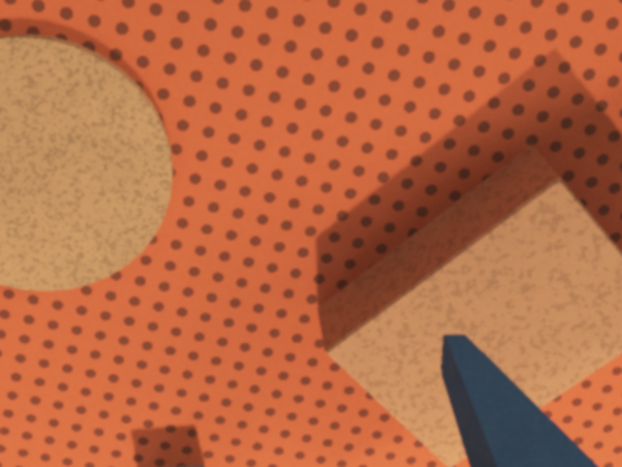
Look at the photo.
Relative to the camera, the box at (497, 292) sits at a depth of 283 millimeters.
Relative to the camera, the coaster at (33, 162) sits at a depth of 273 millimeters.
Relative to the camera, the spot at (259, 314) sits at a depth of 312 millimeters.
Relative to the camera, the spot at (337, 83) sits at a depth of 274 millimeters.
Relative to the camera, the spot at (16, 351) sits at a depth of 310 millimeters.
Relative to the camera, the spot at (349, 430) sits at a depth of 339 millimeters.
